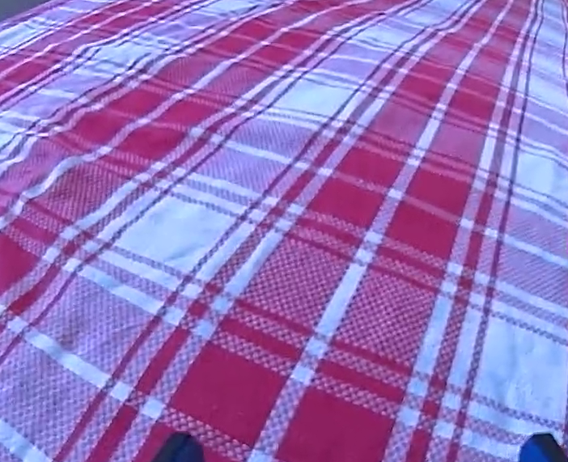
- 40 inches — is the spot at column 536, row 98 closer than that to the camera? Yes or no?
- Yes.
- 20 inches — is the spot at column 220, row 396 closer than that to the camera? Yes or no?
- Yes.
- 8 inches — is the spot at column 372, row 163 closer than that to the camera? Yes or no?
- No.
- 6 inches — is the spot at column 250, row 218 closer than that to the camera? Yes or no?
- No.
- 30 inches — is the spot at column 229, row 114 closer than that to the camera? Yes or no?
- Yes.
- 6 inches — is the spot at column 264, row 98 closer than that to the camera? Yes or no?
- No.
